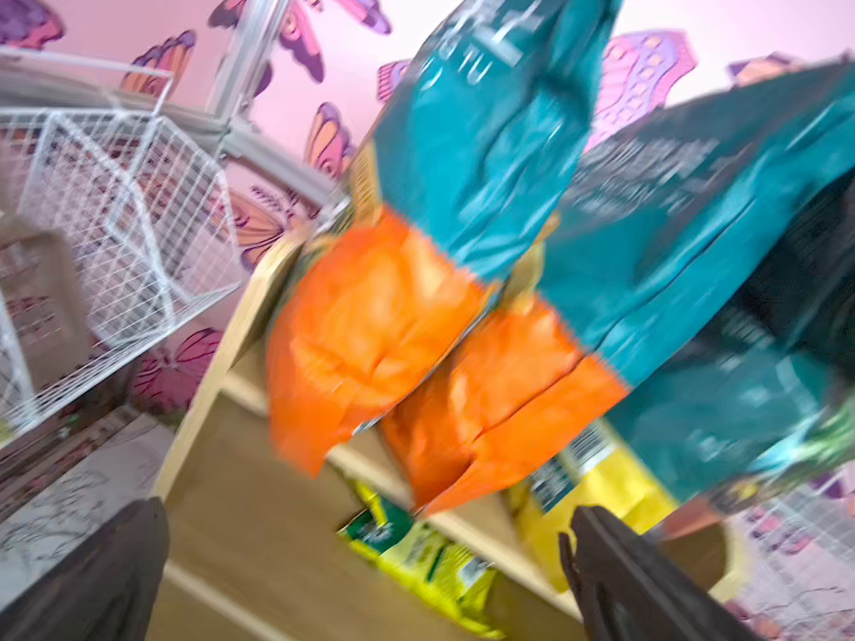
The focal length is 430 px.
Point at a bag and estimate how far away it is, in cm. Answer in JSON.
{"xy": [462, 167], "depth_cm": 20.6}
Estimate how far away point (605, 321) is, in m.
0.204
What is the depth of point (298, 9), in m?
0.499
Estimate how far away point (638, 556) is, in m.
0.080
